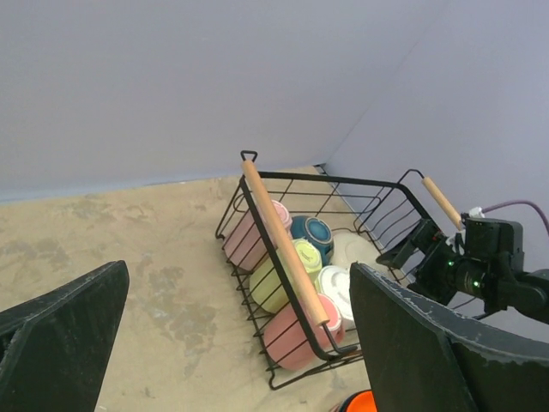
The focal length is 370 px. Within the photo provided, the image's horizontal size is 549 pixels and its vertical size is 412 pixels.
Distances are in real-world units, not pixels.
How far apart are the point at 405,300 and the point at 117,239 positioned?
21.89 inches

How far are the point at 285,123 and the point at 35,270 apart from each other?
0.543 metres

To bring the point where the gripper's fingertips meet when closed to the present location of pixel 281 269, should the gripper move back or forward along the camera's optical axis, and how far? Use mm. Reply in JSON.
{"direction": "forward", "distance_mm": 349}

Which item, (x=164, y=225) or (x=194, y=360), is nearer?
(x=194, y=360)

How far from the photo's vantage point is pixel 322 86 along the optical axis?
2.547ft

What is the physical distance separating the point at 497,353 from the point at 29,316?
100mm

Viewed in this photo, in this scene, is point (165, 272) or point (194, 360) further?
point (165, 272)

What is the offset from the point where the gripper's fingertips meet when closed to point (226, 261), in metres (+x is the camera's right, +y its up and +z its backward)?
(-0.069, -0.071, -0.491)

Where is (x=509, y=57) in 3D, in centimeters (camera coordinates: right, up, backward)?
(44.9, 28.4, -72.9)

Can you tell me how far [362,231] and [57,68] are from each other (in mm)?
716

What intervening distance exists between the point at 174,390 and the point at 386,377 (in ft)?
1.445

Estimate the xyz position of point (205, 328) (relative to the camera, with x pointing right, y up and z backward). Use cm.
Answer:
(-10.4, -18.3, -54.9)

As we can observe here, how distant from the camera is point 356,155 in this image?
1.007 meters

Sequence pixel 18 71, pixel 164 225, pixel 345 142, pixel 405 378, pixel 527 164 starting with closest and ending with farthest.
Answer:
pixel 405 378 → pixel 18 71 → pixel 164 225 → pixel 527 164 → pixel 345 142

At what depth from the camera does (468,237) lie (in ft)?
1.888

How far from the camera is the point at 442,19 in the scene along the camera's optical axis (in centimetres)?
80.3

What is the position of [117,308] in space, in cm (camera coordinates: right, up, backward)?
(-5.9, -3.8, -13.5)

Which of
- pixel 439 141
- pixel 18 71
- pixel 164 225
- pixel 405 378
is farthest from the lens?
pixel 439 141

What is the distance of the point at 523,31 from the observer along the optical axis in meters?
0.707

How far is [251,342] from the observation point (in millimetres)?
570

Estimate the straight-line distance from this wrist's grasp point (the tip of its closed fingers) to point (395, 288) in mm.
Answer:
63

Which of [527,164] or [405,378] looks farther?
[527,164]

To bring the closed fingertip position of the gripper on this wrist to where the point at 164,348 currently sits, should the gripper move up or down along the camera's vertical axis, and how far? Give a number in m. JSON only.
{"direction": "down", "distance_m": 0.170}

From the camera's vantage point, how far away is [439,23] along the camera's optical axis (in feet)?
2.650

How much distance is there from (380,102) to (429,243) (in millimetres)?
418

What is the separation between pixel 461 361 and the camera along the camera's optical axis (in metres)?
0.069

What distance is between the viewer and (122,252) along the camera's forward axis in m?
0.564
